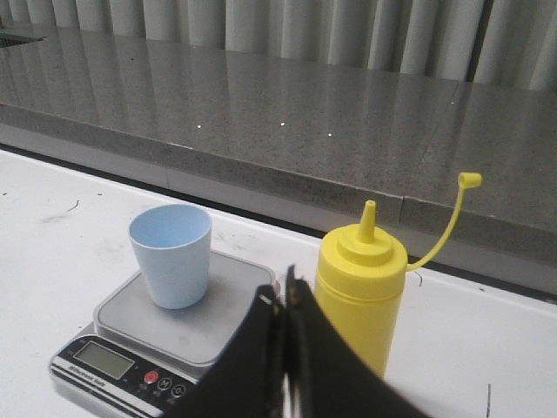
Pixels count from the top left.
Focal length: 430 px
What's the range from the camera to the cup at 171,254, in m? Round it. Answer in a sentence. Seen from the camera, the cup at 171,254 lies at a depth of 0.38 meters.
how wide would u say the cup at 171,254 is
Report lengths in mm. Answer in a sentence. The cup at 171,254 is roughly 66 millimeters across.
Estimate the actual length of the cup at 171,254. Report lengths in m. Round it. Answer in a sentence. In the real world, the longest dimension of the cup at 171,254 is about 0.10 meters.
